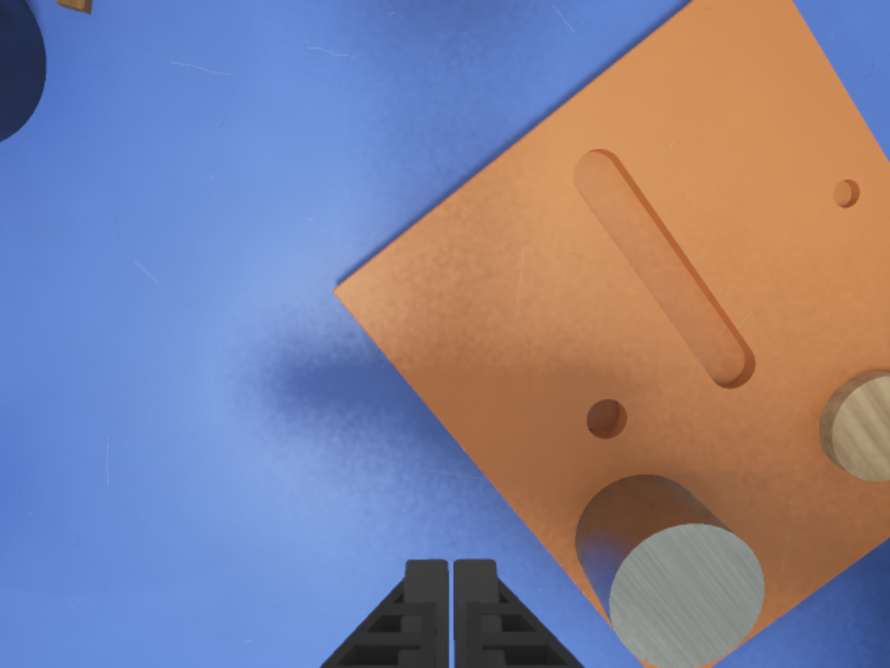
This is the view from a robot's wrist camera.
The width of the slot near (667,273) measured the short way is 0.6 inches.
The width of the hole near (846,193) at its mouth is 0.4 inches.
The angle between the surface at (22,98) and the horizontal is 88°.
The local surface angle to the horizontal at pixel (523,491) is 0°.
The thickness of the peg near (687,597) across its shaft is 1.8 inches.
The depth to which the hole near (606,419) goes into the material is 0.4 inches.
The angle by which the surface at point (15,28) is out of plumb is 2°.
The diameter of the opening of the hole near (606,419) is 0.6 inches.
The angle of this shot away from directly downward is 10°.
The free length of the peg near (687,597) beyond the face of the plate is 1.4 inches.
